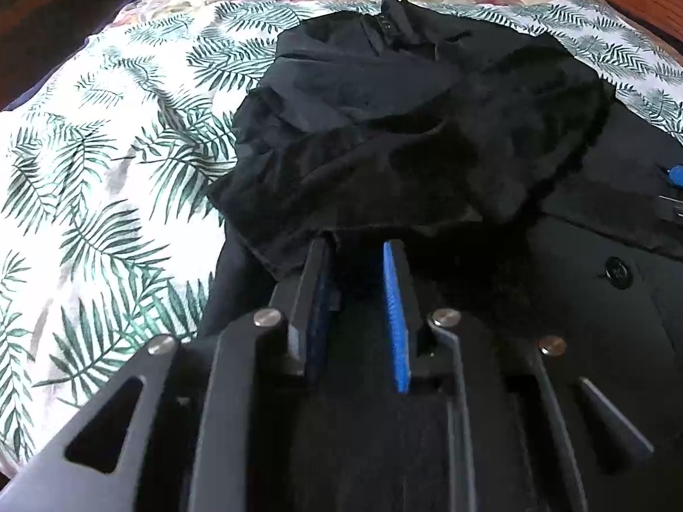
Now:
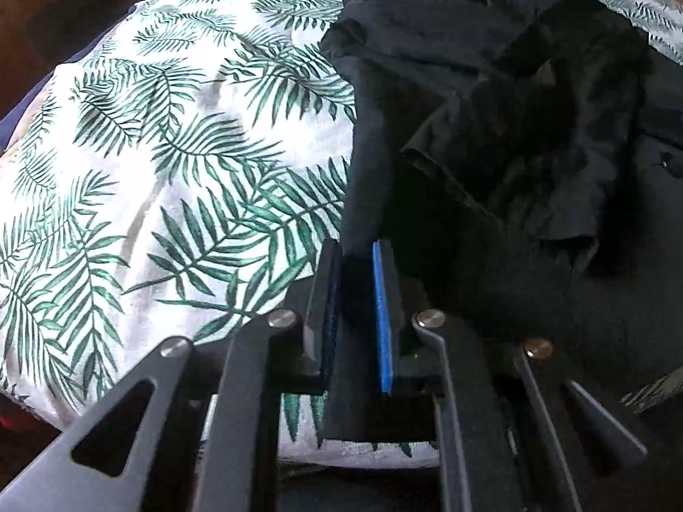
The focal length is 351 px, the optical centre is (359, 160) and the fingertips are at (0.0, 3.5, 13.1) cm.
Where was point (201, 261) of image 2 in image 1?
[90, 369]
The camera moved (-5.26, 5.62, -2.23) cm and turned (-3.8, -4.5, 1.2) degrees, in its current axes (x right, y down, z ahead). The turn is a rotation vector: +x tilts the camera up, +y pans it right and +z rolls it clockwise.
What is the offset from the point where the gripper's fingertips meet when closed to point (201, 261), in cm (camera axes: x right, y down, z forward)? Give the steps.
In image 1: (90, 369)
Lens distortion: too large to triangulate
Depth ~ 16.3 cm
Right of the camera ~ -8.2 cm
Down from the camera ~ 5.2 cm
From the fingertips = (right, down, depth) - fingertips = (-8.2, 5.2, 16.3) - (0.0, 3.5, 13.1) = (-8.2, 1.7, 3.2) cm
Between the fingers? no
